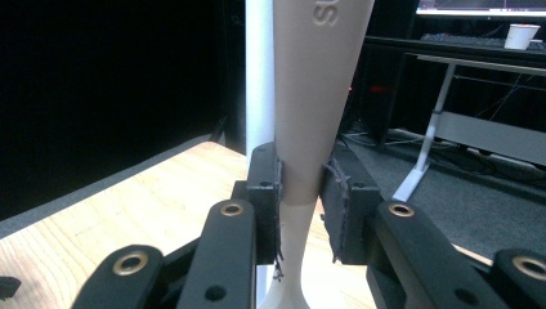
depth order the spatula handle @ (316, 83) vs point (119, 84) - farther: point (119, 84)
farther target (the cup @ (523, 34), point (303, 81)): cup @ (523, 34)
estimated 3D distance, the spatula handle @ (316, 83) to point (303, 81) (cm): 0.3
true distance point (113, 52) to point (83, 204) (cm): 102.3
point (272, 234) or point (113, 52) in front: point (272, 234)
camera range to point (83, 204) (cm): 48.9
